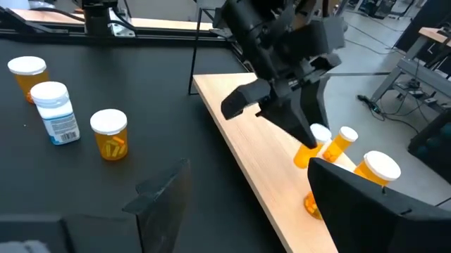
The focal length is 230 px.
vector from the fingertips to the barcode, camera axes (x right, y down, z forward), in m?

(-0.246, -0.005, 0.227)

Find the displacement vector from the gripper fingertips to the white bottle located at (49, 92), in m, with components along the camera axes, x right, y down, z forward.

(-0.244, -0.065, 0.190)

